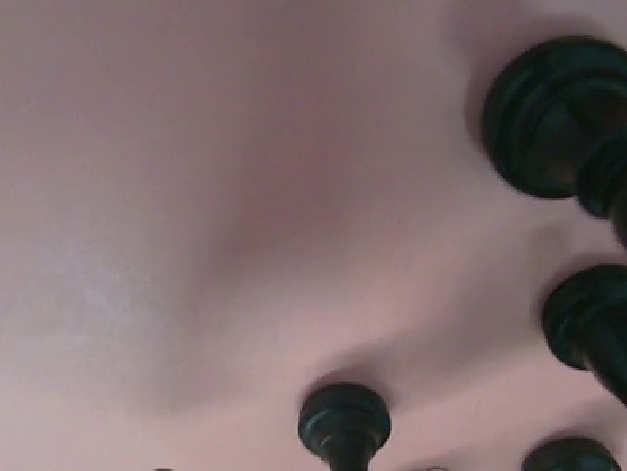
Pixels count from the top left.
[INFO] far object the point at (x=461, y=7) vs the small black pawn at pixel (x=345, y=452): the small black pawn at pixel (x=345, y=452)
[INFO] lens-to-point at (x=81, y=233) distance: 9 cm
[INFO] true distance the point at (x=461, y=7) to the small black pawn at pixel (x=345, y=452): 7 cm
